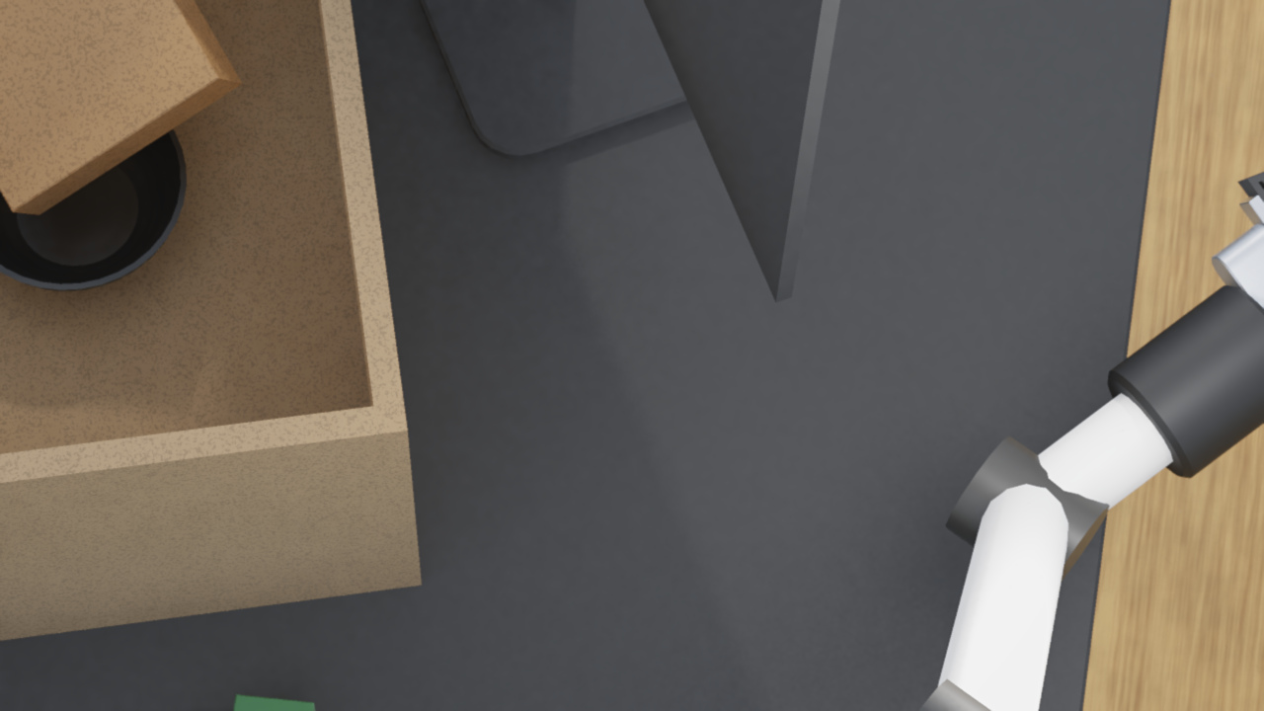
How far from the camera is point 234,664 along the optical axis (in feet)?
6.141

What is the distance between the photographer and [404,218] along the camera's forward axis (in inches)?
77.11

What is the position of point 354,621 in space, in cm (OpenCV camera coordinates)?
(-13.5, 13.0, 188.1)

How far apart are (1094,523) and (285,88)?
1.593 feet

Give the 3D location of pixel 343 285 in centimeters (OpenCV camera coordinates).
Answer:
(-14.5, -3.5, 194.1)

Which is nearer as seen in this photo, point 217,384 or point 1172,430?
point 1172,430

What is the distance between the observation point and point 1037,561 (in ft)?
5.505

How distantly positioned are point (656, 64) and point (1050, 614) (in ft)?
1.515

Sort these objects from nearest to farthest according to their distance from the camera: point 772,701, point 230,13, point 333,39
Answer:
point 333,39 < point 772,701 < point 230,13

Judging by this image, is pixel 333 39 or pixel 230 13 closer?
pixel 333 39

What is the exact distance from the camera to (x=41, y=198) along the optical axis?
6.215 ft

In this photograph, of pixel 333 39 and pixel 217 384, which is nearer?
pixel 333 39

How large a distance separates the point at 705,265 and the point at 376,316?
0.963ft

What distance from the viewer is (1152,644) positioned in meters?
2.873

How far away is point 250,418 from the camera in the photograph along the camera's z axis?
1915 mm

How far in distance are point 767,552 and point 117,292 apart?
0.352 m

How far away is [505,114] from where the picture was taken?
1.970 m

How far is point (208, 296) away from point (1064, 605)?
45.3 centimetres

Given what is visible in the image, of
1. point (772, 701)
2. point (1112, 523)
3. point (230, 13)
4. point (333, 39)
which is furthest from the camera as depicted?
point (1112, 523)

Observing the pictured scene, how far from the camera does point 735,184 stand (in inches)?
70.62

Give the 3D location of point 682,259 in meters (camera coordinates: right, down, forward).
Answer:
(0.026, -0.049, 1.954)

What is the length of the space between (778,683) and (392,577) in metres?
0.194

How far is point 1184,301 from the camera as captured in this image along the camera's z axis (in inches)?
117.06
